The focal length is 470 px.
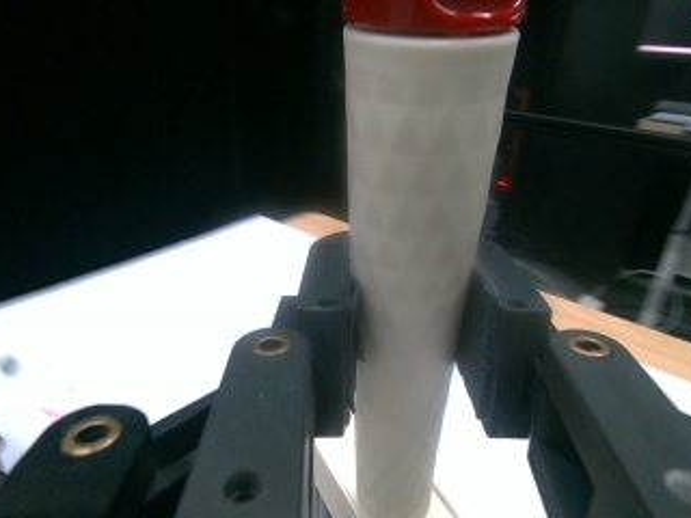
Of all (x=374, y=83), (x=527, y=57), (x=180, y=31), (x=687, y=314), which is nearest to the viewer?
(x=374, y=83)

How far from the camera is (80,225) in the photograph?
3.601 feet

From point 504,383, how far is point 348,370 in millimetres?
26

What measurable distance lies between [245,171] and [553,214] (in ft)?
3.79

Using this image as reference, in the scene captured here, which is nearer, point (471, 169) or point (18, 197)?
point (471, 169)

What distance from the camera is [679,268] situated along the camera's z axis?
4.611 ft

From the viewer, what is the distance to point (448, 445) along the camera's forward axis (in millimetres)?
302

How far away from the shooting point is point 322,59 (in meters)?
1.37

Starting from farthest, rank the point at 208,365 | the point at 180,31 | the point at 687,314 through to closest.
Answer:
the point at 687,314, the point at 180,31, the point at 208,365

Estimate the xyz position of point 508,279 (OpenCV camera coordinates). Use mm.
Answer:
(29, 4, 83)

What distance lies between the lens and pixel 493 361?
78 millimetres

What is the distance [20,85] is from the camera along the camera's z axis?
3.037ft

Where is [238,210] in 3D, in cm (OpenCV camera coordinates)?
(-32.8, -15.0, 146.5)

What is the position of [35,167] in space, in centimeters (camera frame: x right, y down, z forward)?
(-63.8, -18.9, 98.7)

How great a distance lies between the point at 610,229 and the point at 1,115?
1721 millimetres

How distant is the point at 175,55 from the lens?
116.7cm

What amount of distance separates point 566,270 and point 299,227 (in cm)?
145.9

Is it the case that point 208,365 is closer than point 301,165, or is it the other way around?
point 208,365

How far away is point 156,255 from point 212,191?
2.880 ft

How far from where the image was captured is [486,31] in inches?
2.44

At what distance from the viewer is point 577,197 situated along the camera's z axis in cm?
166.4

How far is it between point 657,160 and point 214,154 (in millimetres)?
1340

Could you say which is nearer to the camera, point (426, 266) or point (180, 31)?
point (426, 266)
